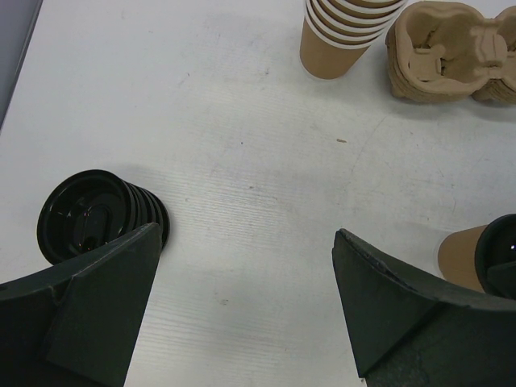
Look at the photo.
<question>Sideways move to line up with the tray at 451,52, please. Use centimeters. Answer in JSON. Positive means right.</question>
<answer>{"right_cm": 23.1}</answer>
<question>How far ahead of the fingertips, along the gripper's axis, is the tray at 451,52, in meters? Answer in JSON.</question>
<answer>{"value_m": 0.288}</answer>
